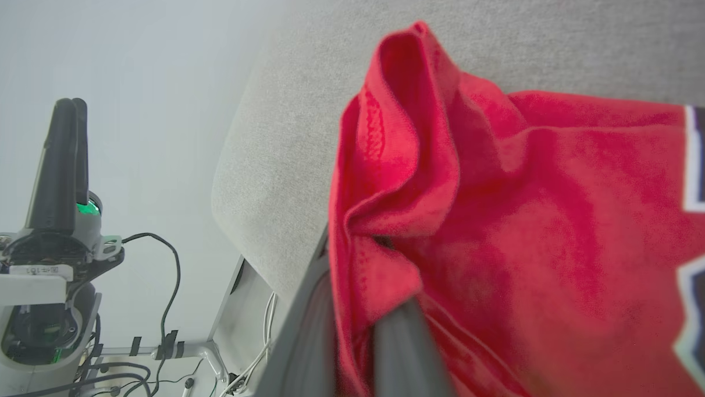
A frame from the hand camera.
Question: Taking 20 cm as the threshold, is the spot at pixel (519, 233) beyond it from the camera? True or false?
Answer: False.

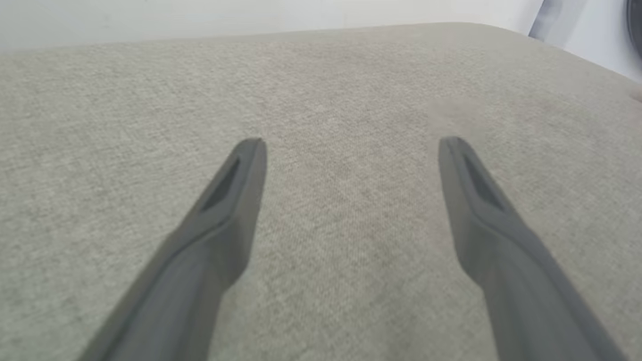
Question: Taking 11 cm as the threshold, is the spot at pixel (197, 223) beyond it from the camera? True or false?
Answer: False.

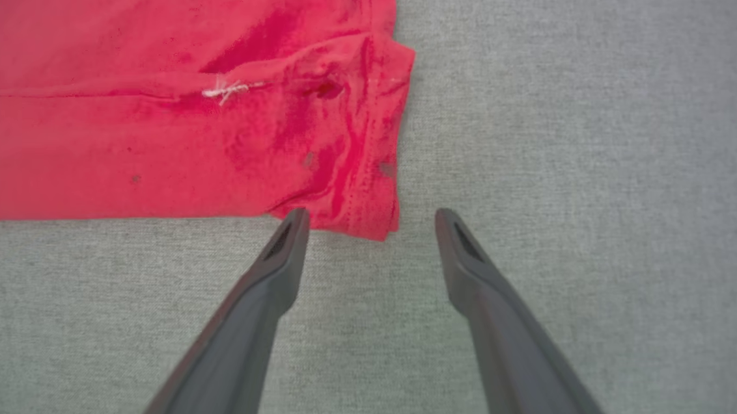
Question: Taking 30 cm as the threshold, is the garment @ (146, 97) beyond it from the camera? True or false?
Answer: False.

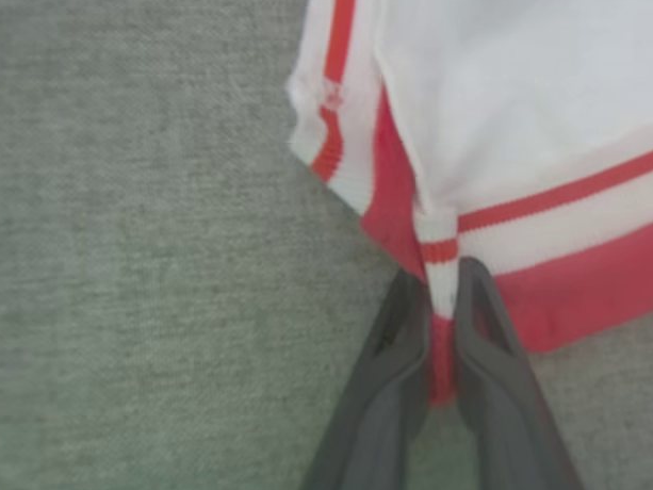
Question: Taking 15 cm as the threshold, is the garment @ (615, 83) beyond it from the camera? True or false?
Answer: False.

